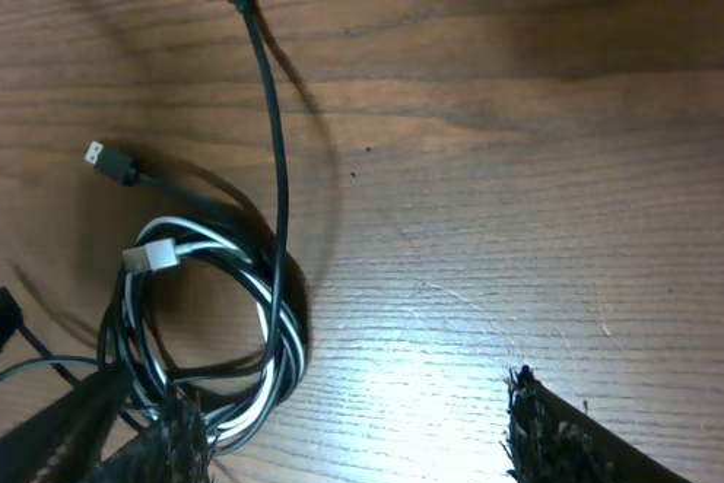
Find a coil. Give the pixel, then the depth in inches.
column 212, row 315, 10.1 inches
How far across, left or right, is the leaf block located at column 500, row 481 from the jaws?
I can't find the leaf block in this picture.
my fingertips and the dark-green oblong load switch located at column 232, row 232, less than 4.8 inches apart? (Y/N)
I don't see any dark-green oblong load switch in this image.
